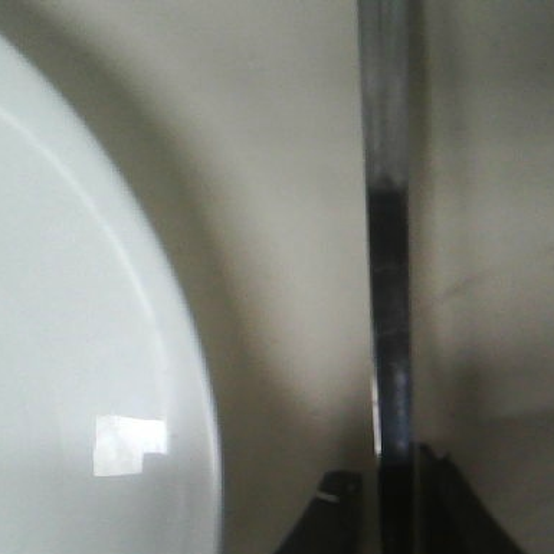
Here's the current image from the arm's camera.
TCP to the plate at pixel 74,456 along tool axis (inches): 0.4
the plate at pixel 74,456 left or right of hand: left
